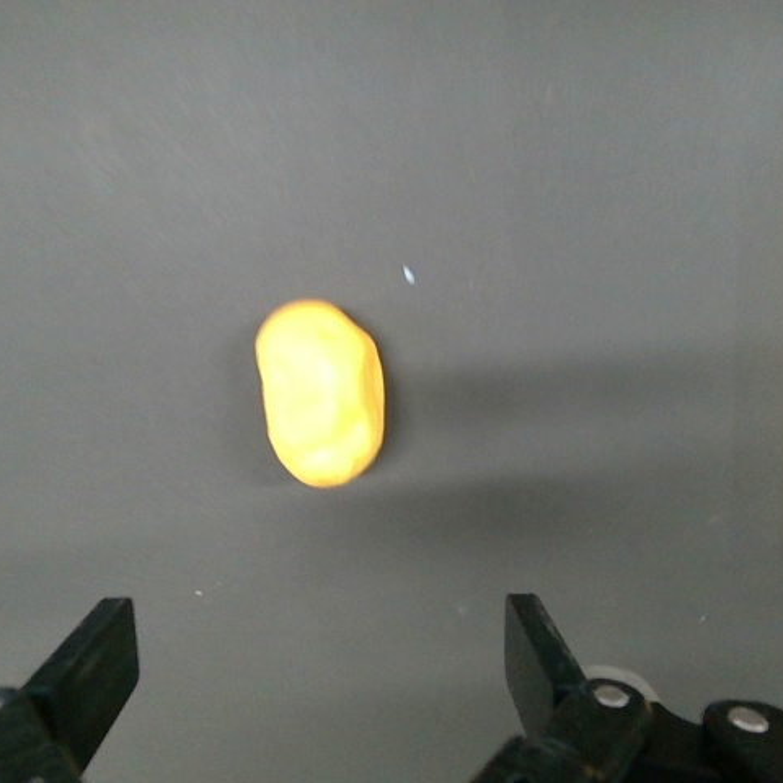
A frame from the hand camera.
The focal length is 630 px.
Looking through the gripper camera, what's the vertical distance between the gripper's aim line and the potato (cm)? up: 5.1 cm
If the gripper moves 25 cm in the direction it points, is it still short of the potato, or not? no
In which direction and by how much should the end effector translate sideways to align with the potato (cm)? left: 1.1 cm
